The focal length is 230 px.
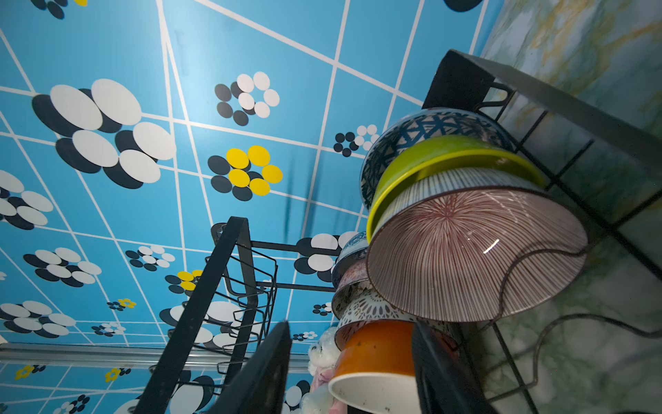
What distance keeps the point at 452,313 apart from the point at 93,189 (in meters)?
0.547

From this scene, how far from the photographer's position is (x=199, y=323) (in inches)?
7.37

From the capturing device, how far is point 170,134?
1.088 feet

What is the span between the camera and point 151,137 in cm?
33.3

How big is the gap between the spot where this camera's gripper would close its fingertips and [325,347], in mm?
572

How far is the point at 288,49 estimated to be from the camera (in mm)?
276

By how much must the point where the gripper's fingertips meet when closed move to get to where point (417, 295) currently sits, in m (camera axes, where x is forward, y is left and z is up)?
(0.076, -0.054, -0.013)

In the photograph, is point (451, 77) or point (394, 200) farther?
point (451, 77)

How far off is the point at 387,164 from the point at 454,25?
21.3 centimetres

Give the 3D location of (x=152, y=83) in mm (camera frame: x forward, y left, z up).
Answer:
(293, 244, 141)

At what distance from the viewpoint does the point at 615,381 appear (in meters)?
0.111

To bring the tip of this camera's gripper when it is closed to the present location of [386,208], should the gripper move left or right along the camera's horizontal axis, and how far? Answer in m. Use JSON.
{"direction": "right", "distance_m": 0.026}

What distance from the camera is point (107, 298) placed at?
1.825ft

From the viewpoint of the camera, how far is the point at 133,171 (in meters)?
0.365

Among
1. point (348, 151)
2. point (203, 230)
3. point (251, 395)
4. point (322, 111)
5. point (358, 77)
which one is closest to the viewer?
point (251, 395)

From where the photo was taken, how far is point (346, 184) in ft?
1.274

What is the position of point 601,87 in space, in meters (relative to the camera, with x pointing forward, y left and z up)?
(0.137, -0.153, 0.064)

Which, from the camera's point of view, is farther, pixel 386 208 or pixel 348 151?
pixel 348 151

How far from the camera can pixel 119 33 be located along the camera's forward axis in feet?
0.861

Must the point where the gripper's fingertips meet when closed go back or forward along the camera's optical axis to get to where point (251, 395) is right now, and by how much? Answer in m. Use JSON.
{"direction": "back", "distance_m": 0.033}

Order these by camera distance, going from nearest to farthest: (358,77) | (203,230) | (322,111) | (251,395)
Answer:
(251,395) < (358,77) < (322,111) < (203,230)

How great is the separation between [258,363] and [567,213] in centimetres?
14.7

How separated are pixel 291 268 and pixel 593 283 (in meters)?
0.476

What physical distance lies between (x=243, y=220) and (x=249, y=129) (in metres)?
0.134

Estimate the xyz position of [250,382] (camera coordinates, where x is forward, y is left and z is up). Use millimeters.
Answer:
(64, 26, -46)

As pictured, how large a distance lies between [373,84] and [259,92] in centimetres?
14.9

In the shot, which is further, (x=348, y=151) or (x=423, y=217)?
(x=348, y=151)
